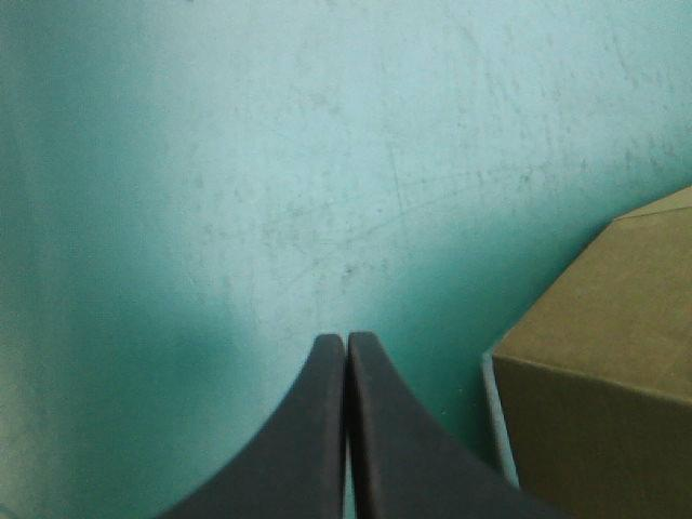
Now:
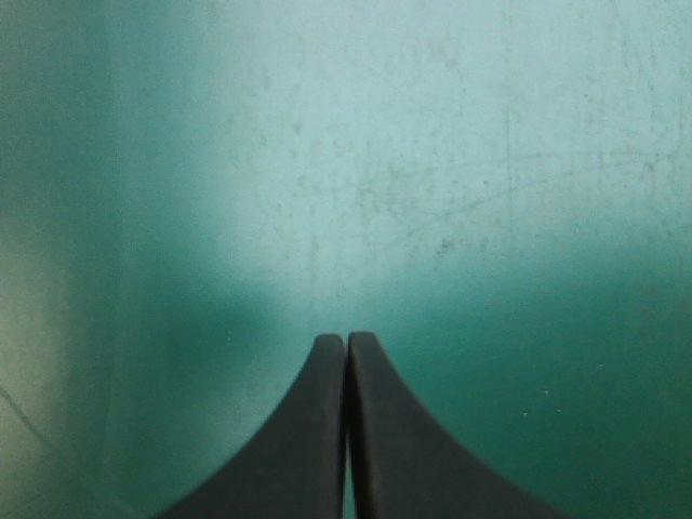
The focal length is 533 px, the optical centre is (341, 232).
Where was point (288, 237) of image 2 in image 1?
[201, 281]
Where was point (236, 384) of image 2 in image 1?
[165, 423]
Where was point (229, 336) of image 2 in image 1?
[154, 379]
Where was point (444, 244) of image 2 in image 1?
[349, 269]
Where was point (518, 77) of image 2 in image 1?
[396, 115]
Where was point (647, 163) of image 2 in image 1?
[522, 176]
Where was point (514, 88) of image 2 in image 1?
[393, 125]
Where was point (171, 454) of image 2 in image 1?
[108, 497]
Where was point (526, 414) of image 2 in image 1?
[442, 414]
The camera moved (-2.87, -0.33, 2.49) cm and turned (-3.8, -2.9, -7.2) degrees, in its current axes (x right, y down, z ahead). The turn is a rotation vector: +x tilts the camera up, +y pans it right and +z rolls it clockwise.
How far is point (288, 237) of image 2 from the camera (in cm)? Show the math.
Match in image 1: (201, 281)
Lens distortion: small
Corrected for the turn = (201, 281) rotated by (3.8, 2.9, 7.2) degrees = (227, 229)
Shift in x = 227 − 288 = -61 px
Pixels from centre = 227 − 341 = -114 px
Depth = (focal length × move right − pixels from centre × move ahead) / shift = (533 × (-2.87) − (-114) × 2.49) / (-61) = (-1529.71 − (-283.86)) / (-61) = -1245.85 / (-61) = 20.4 cm
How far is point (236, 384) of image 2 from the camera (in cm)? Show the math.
Match in image 1: (165, 423)
Lens distortion: small
Corrected for the turn = (165, 423) rotated by (3.8, 2.9, 7.2) degrees = (178, 361)
Shift in x = 178 − 236 = -58 px
Pixels from centre = 178 − 341 = -163 px
Depth = (focal length × move right − pixels from centre × move ahead) / shift = (533 × (-2.87) − (-163) × 2.49) / (-58) = (-1529.71 − (-405.87)) / (-58) = -1123.84 / (-58) = 19.4 cm
